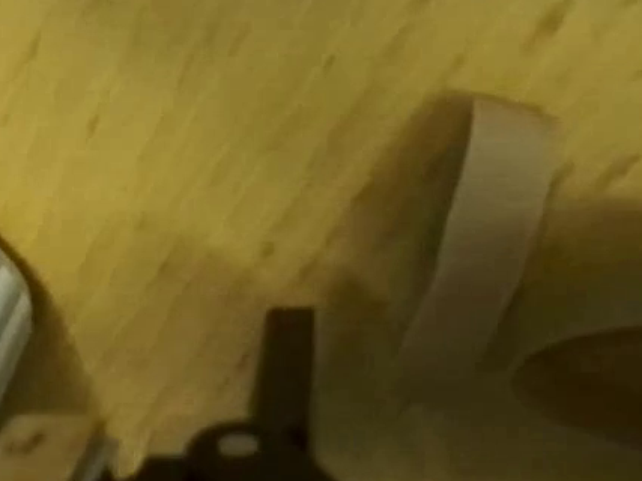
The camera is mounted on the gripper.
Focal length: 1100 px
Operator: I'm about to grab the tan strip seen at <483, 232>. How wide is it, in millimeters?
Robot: 14 millimeters
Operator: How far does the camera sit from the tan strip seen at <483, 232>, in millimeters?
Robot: 177 millimeters
